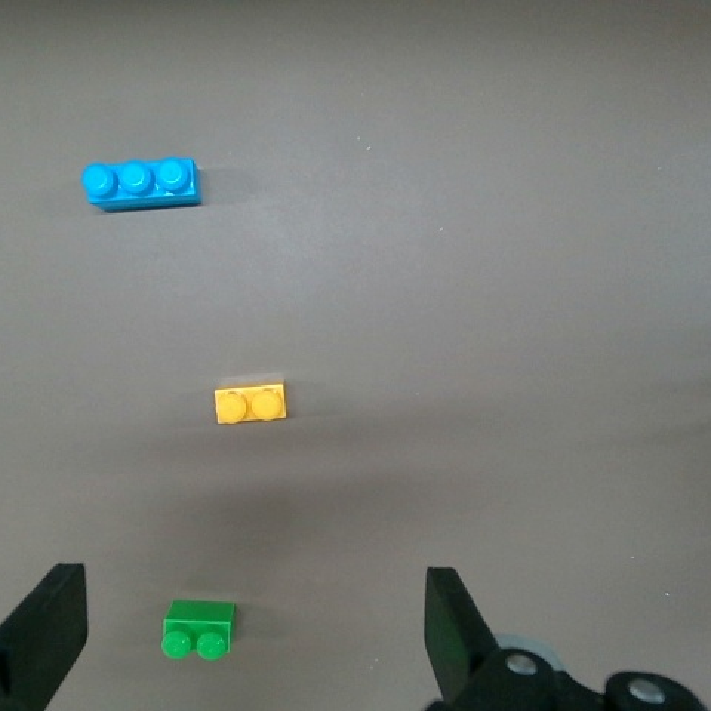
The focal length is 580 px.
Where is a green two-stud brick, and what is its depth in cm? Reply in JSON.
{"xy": [199, 627], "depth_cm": 53.5}
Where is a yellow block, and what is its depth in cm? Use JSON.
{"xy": [249, 402], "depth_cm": 51.3}
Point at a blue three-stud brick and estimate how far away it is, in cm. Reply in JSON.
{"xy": [139, 182], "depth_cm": 48.6}
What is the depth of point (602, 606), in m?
0.577
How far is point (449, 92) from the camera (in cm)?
52.4
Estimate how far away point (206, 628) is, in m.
0.535
